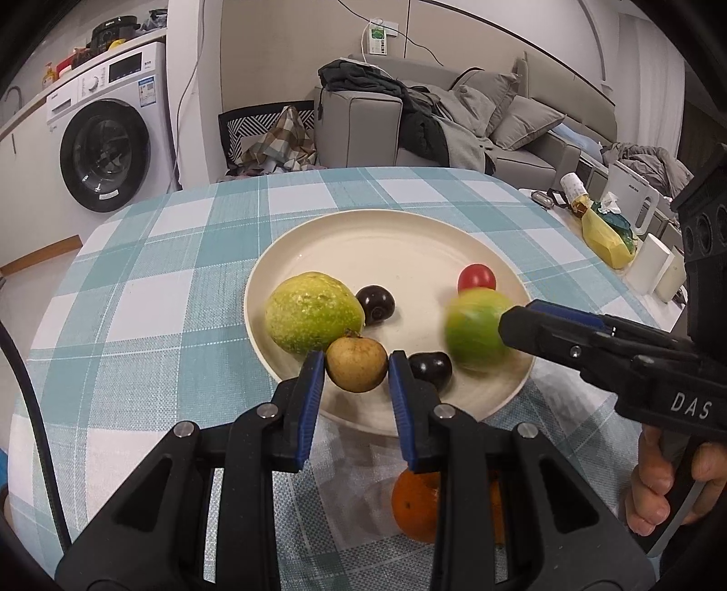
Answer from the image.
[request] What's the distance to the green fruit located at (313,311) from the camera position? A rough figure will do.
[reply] 13 centimetres
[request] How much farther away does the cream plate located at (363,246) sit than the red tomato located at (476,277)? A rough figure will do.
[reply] 6 centimetres
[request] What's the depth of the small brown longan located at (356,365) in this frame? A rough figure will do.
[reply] 11 centimetres
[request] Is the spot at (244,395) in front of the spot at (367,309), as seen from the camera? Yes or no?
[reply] yes
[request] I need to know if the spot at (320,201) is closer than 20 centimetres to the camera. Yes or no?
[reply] no
